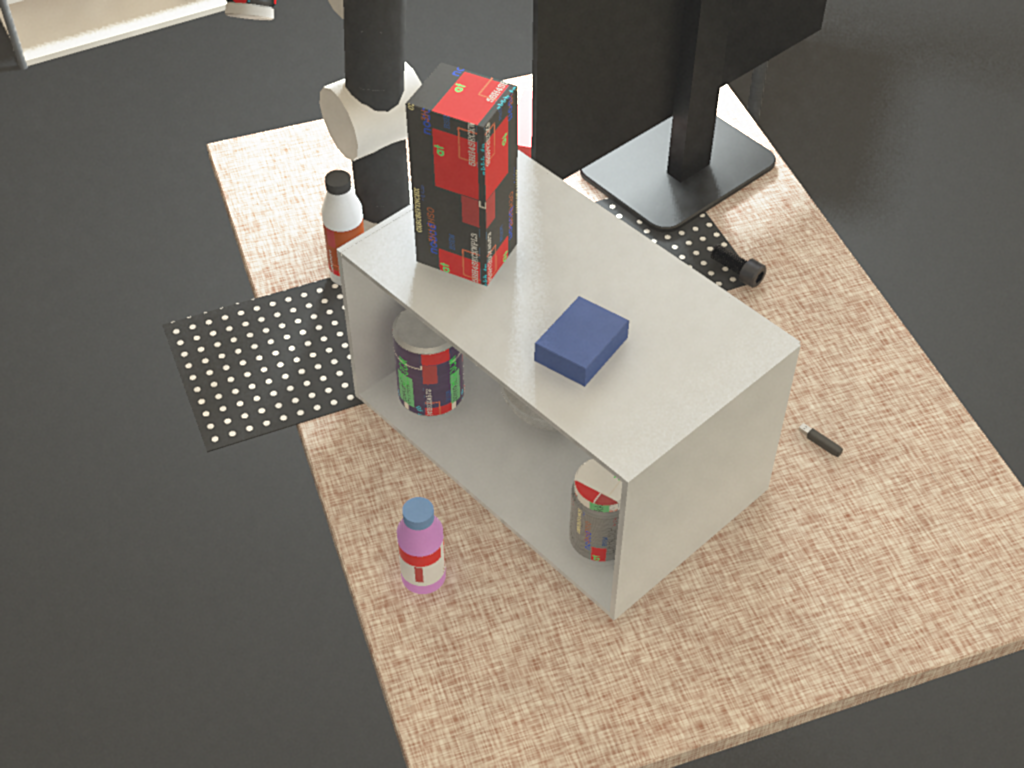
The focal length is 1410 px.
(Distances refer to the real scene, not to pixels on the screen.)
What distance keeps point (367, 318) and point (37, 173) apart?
5.292 ft

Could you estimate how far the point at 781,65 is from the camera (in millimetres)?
3095

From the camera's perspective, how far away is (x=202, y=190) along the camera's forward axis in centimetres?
282.3

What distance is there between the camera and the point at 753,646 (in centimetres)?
137.5

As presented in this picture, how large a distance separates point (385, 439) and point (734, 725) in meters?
0.487

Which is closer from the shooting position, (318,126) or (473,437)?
(473,437)

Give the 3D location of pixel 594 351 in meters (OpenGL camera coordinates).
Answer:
(0.075, 0.030, -1.289)

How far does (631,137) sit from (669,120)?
0.191 metres

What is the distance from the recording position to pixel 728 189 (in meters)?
1.799

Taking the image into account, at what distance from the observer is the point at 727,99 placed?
6.364ft

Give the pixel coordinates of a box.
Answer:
(464, 172)

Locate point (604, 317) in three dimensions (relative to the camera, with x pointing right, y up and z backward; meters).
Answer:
(0.086, 0.062, -1.317)

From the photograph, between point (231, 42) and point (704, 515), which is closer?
point (704, 515)

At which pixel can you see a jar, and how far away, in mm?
(595, 512), 1368 mm

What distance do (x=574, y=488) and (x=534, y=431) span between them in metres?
0.172

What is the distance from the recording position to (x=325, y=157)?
185.9cm

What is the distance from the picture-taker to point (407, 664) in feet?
4.468

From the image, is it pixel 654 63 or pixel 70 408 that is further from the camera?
pixel 70 408

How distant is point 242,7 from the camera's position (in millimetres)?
1765
